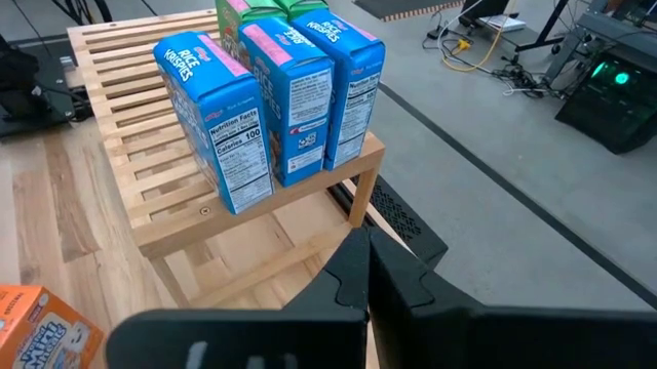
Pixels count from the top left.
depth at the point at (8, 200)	46 cm
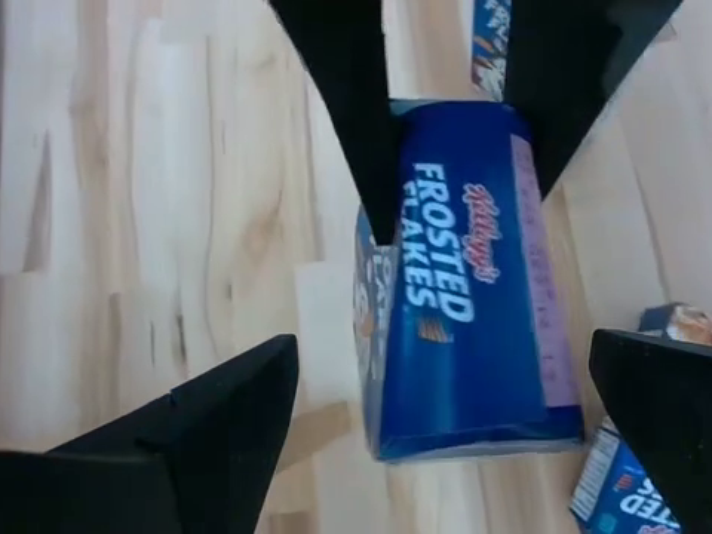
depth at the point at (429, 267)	9 cm
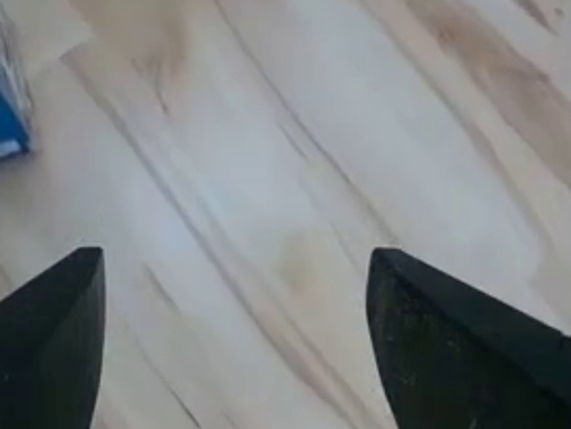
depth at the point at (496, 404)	8 cm
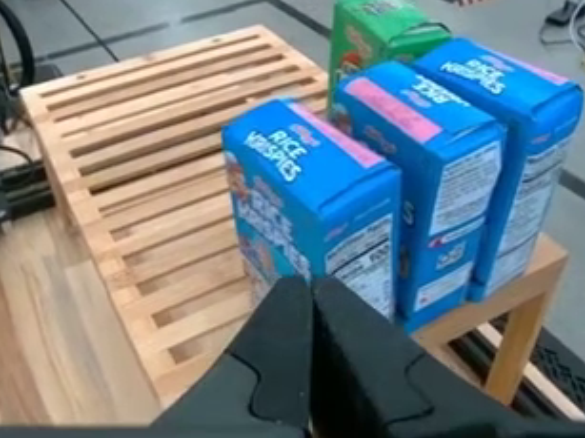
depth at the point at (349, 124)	30 cm
